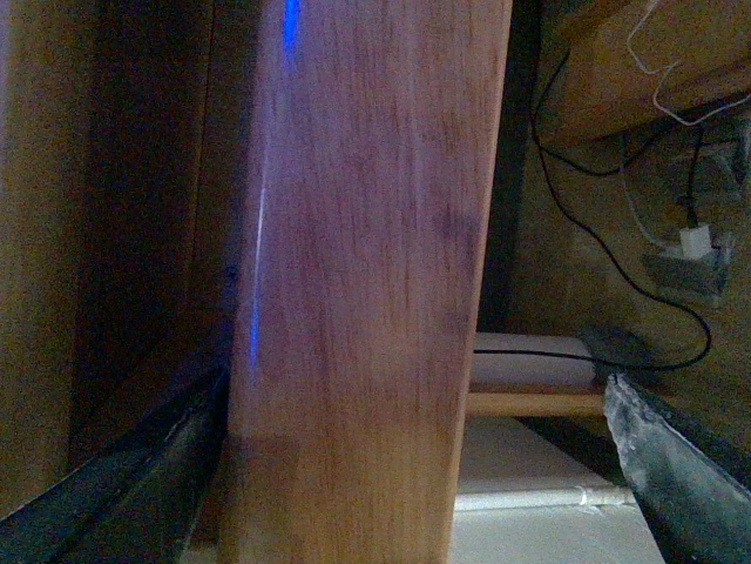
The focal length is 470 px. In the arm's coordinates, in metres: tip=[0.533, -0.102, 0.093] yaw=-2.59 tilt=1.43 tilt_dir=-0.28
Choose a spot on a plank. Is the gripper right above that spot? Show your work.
Plank: at (363, 294)
Spot straight below the gripper: (415, 387)
Gap right in the picture ~ 0.022 m (measured parallel to the ground, though from here the point appears left of the landing spot)
Gap up in the picture ~ 0.013 m
Picture right, in the arm's axes = (cos(yaw), sin(yaw)) = (cos(-2.59), sin(-2.59)) = (-0.852, -0.524)
Picture up, in the arm's axes = (-sin(yaw), cos(yaw)) = (0.524, -0.852)
Move = gap right * picture right + gap up * picture up = 0.022 * (-0.852, -0.524) + 0.013 * (0.524, -0.852) = (-0.012, -0.023) m
Target = tip + move = (0.533, -0.102) + (-0.012, -0.023) = (0.521, -0.125) m
Distance to move = sqrt((-0.012)**2 + (-0.023)**2) = 0.026 m
Lined up (within 0.02 m)? 0.026 >= 0.02, so no
